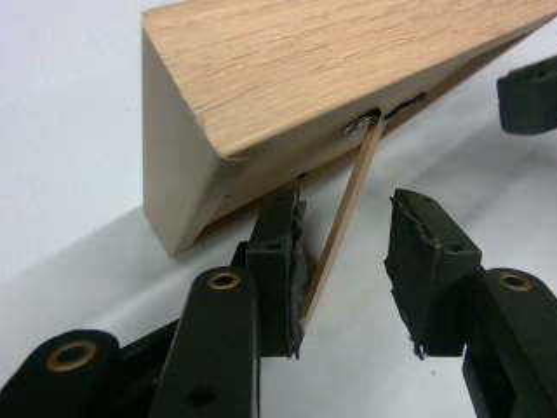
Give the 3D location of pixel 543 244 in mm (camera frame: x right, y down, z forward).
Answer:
(142, 19, 190)

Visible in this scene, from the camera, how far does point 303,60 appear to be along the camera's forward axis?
7.0 centimetres

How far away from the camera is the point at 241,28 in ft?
0.223

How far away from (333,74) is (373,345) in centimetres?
11.9

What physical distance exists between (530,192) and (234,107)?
21.2 cm

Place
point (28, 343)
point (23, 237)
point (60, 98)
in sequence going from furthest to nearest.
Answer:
point (60, 98)
point (23, 237)
point (28, 343)

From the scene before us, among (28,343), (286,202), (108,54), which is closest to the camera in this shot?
(286,202)

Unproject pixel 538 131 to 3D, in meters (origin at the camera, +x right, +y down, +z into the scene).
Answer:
(0.086, -0.026, 0.117)

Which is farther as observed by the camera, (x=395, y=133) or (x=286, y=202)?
(x=395, y=133)

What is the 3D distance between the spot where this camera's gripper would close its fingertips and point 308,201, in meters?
0.085

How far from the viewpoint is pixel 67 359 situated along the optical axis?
0.061 m

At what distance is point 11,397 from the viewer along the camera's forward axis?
5.3cm

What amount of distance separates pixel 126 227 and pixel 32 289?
0.042 metres

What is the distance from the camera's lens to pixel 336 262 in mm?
173

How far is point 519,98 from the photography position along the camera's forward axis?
0.381ft

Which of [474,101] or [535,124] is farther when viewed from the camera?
[474,101]

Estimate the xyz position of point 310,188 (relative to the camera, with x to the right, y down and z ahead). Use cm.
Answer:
(1.7, -1.0, 19.6)

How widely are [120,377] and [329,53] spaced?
0.069 m

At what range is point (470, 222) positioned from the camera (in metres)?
0.194

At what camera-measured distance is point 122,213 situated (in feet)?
0.586

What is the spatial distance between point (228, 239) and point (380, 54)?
0.118 metres

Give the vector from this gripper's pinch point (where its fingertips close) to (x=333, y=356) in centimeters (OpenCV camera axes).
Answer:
(0.8, 6.4, 4.3)

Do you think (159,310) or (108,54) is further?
(108,54)

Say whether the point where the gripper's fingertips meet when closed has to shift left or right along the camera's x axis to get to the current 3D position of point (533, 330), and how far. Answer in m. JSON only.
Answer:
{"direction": "right", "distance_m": 0.020}

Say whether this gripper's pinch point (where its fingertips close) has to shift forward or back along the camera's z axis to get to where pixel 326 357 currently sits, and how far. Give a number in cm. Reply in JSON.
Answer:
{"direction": "forward", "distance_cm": 4.2}

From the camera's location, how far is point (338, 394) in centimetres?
14.2

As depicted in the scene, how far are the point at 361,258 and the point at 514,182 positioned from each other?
11.5 centimetres
